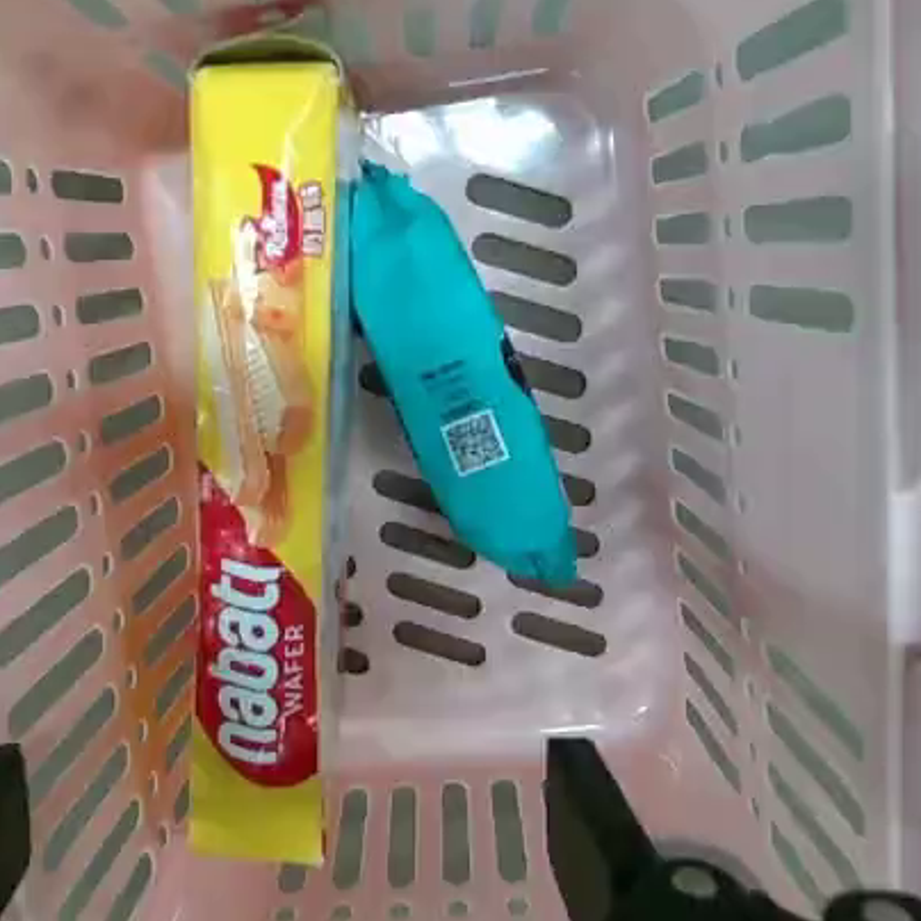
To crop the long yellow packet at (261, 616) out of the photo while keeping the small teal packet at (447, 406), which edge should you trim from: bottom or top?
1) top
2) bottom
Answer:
2
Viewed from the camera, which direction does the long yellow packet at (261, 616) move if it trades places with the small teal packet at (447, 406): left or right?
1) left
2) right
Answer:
2
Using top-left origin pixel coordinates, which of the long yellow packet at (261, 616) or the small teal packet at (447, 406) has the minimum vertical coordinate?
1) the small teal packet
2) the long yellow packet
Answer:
1
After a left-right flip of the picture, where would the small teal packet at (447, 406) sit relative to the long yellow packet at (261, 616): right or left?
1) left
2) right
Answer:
1
